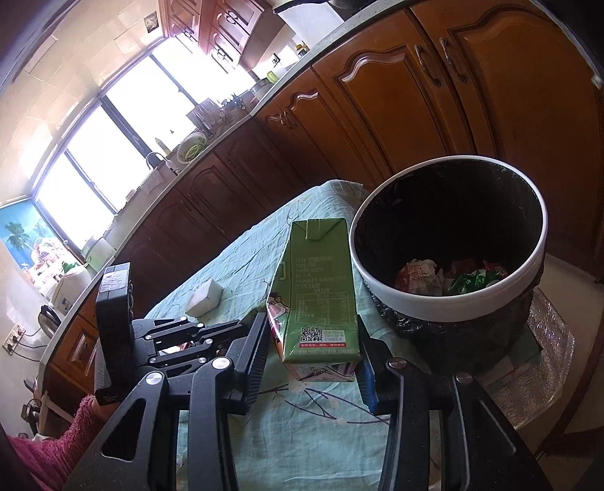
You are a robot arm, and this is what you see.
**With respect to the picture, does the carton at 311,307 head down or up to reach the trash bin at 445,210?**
up

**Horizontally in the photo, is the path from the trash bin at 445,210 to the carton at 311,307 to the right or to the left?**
left

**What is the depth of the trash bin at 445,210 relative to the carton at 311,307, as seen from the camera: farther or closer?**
farther

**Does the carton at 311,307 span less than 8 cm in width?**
yep

